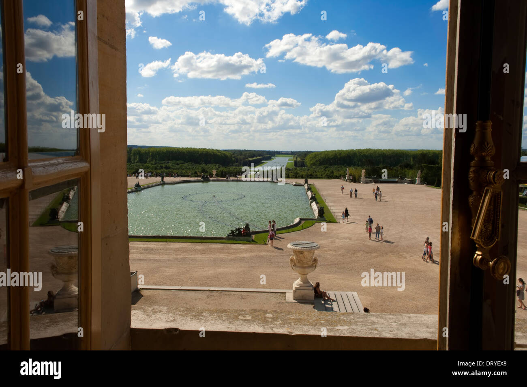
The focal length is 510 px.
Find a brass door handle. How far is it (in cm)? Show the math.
Location: (489, 233)
Opposite edges: (487, 187), (494, 277)
Size in pixels = sqrt((494 - 487)**2 + (277 - 187)**2) = 90 px
Actual size ~ 25.5 cm
Distance from the camera = focal length * actual size / size in pixels = 510 * 25.5 / 90 = 144.5 cm
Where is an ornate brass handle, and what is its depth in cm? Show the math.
Location: (486, 202)
Opposite edges: (481, 121), (495, 277)
Size in pixels = sqrt((495 - 481)**2 + (277 - 121)**2) = 157 px
Actual size ~ 44.3 cm
Distance from the camera = focal length * actual size / size in pixels = 510 * 44.3 / 157 = 143.9 cm
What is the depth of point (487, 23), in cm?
148.2
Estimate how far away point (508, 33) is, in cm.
143.9
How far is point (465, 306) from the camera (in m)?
1.555
